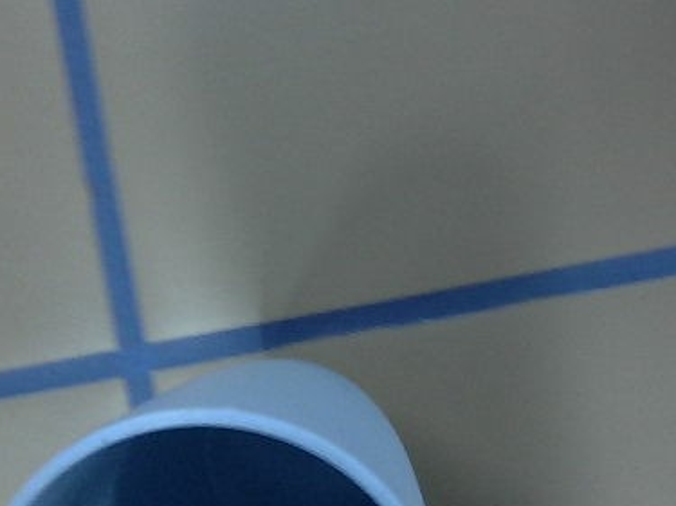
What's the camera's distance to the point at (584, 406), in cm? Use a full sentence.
From the lens, the point at (584, 406) is about 27.2 cm away.
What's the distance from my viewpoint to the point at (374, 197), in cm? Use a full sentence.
Along the camera's viewing axis, the point at (374, 197) is 27.3 cm out.
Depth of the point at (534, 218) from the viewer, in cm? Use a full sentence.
In camera coordinates, the point at (534, 218) has a depth of 26.9 cm.
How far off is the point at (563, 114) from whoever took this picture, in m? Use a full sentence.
From the viewpoint of this photo, the point at (563, 114) is 0.264 m away.
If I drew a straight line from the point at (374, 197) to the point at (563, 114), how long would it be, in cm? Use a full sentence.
A straight line from the point at (374, 197) to the point at (563, 114) would be 6.6 cm long.
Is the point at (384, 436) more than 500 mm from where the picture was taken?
No.
